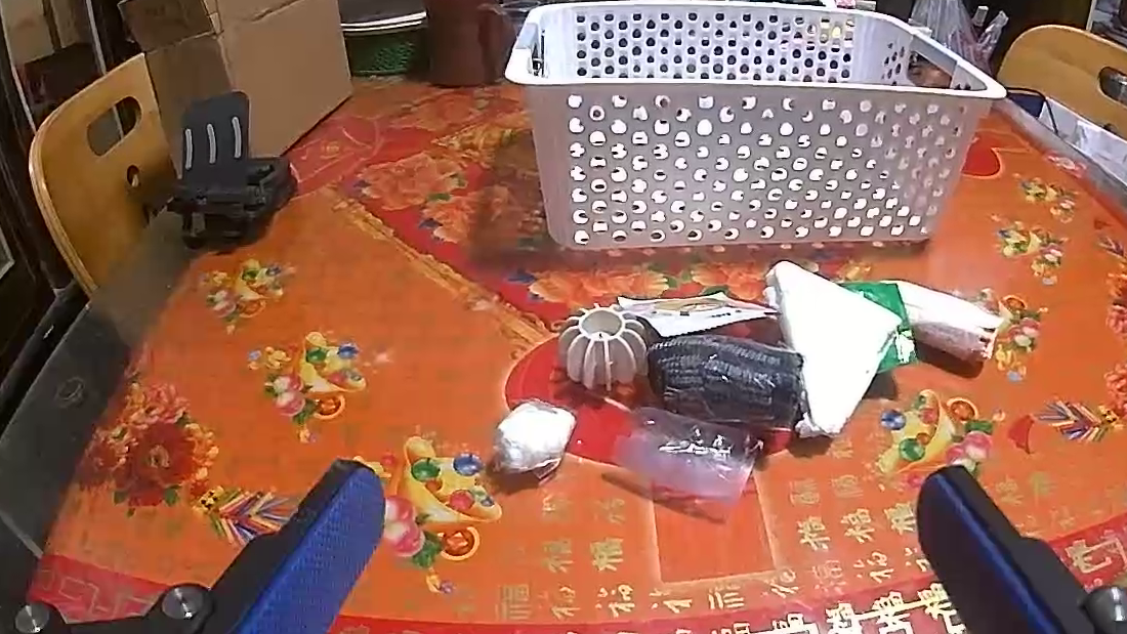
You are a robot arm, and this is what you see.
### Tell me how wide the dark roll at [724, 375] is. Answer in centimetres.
3.8 centimetres

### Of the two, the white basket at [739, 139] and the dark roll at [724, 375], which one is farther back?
the white basket

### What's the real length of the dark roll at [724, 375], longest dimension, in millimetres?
72 millimetres

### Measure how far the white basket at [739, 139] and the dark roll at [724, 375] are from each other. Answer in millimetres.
140 millimetres

